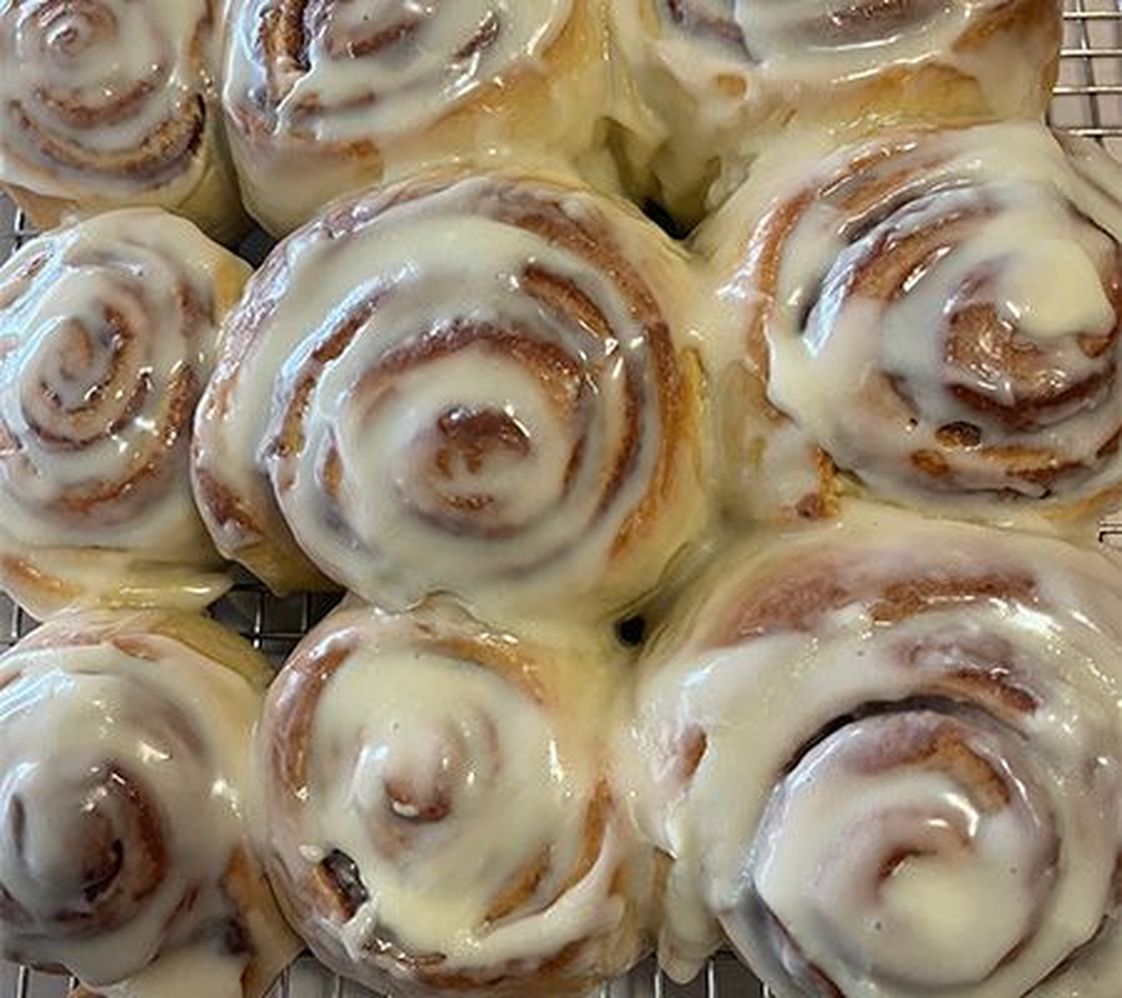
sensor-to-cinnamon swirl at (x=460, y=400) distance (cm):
53.2
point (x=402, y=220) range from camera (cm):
55.5
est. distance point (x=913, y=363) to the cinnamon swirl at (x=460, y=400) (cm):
9.0
